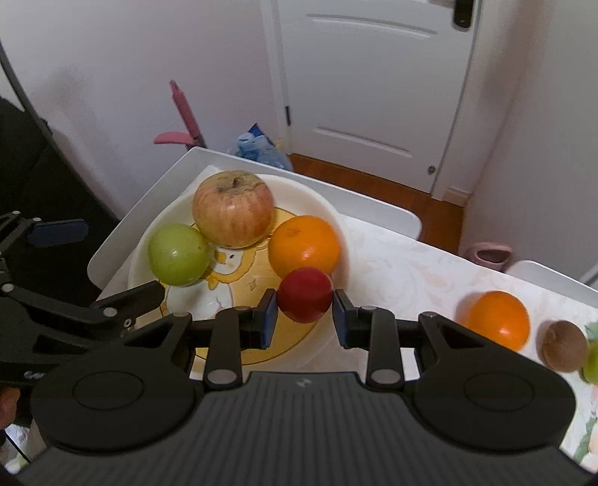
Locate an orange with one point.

(x=304, y=245)

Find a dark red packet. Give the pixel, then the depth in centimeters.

Not in view.

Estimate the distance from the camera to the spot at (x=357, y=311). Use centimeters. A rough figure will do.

10

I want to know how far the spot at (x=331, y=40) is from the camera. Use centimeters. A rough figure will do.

89

